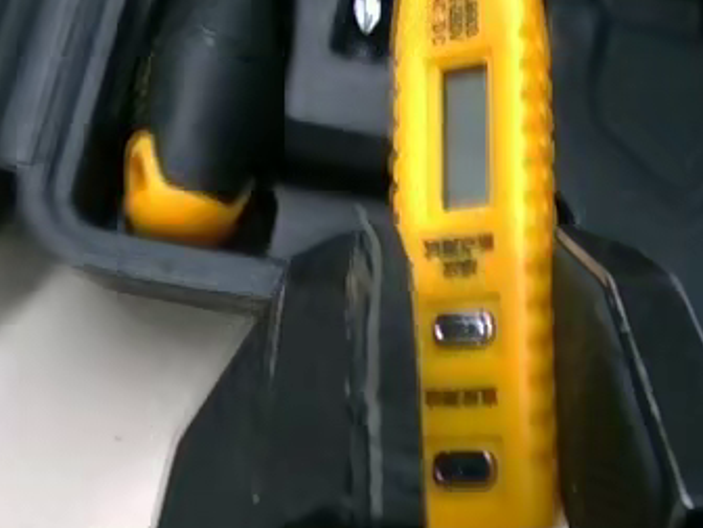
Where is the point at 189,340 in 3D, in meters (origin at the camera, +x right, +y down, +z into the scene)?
(-0.032, 0.015, 0.167)

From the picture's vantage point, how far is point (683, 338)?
66mm

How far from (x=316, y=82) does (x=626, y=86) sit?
67 millimetres

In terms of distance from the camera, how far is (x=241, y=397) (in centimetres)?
6.5

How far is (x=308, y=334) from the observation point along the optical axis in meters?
0.069

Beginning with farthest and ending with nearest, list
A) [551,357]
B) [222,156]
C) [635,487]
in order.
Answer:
[222,156], [551,357], [635,487]

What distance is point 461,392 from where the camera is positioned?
0.084 metres

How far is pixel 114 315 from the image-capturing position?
0.170 m

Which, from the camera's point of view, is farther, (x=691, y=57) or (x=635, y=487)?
(x=691, y=57)

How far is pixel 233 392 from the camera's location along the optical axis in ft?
0.215

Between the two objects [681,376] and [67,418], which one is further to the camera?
[67,418]

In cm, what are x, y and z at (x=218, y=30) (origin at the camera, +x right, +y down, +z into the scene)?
(-2.5, -4.4, 16.0)

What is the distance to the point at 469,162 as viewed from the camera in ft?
0.300

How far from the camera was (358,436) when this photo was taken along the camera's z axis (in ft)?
0.199

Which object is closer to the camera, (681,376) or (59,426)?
(681,376)

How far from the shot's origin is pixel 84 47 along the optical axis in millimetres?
160

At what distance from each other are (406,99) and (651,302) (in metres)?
0.041

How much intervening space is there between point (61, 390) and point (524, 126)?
114 millimetres

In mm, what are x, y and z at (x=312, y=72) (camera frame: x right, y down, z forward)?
(-7, -37, 162)

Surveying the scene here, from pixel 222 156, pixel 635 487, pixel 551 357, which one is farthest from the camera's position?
pixel 222 156

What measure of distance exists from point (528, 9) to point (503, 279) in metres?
0.033

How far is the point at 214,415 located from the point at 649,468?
33mm

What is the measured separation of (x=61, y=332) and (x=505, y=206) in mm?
112
